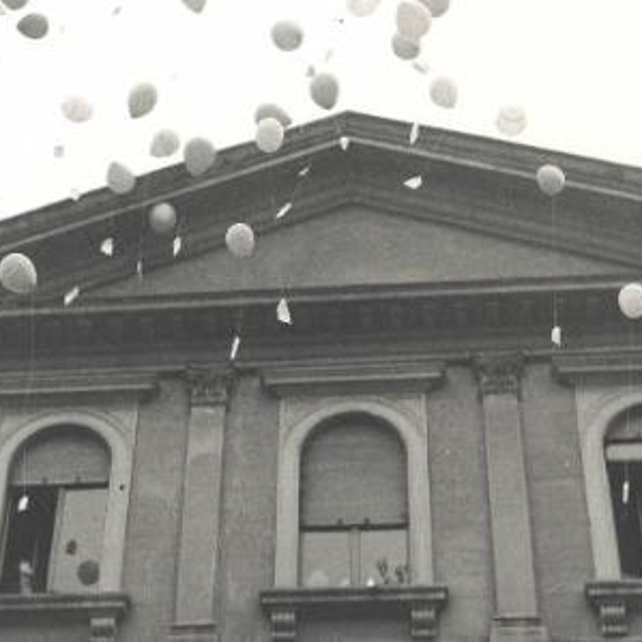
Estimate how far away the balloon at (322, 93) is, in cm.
1428.9
